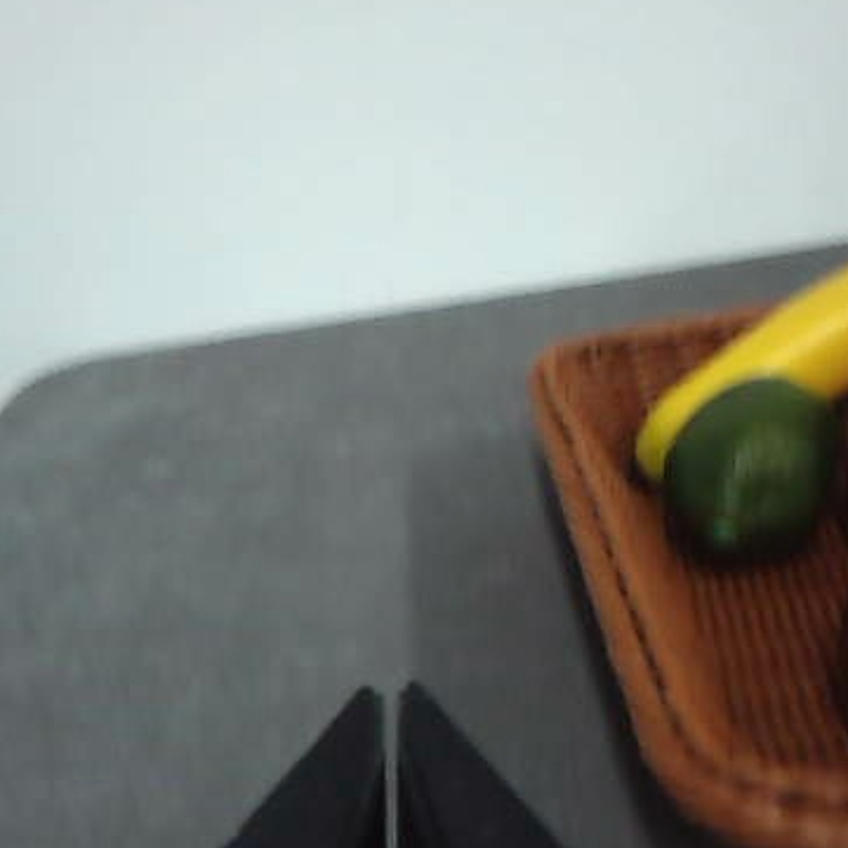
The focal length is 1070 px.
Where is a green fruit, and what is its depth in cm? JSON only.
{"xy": [747, 472], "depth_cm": 35.2}
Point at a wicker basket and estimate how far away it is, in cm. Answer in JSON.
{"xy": [721, 653], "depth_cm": 33.9}
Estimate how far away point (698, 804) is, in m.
0.220
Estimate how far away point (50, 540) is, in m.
0.508
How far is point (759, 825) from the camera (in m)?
0.212
